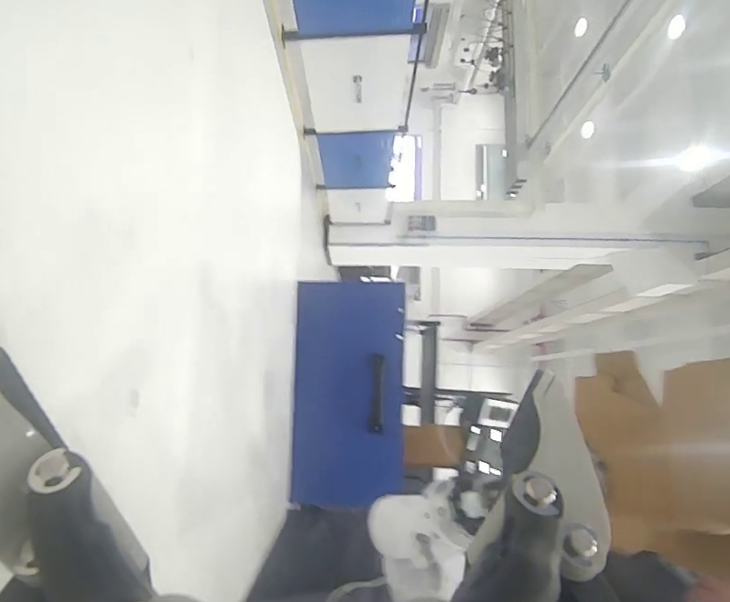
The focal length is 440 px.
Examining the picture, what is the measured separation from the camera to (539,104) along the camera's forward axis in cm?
596.9

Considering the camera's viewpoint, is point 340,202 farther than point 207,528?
Yes

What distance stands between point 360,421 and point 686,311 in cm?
643.7

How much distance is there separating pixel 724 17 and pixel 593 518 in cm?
587.9

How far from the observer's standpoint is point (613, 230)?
5.832 m

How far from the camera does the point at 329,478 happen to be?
705 millimetres

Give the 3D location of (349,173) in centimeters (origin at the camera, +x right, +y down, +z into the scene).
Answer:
(-19.4, -149.2, 537.0)

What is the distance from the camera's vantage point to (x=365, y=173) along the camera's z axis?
17.599 ft

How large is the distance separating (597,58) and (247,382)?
5.968m

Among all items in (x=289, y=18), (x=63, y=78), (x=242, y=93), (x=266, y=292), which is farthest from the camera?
(x=289, y=18)

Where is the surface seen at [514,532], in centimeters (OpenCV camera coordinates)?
(2.6, 3.9, 7.4)

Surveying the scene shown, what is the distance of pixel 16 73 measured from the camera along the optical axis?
0.402 ft

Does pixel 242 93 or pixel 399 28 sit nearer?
pixel 242 93

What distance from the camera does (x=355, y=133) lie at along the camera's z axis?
15.483 ft

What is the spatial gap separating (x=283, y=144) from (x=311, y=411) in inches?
16.15

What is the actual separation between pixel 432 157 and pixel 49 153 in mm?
6950

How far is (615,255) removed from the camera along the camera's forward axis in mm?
5966

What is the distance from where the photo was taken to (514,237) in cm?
594.0

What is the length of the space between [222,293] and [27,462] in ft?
0.875

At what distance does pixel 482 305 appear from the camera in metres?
7.564

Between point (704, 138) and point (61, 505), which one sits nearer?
point (61, 505)

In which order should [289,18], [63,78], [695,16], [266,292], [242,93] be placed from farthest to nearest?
1. [695,16]
2. [289,18]
3. [266,292]
4. [242,93]
5. [63,78]

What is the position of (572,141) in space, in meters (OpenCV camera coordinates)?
(2.580, -1.981, 6.034)
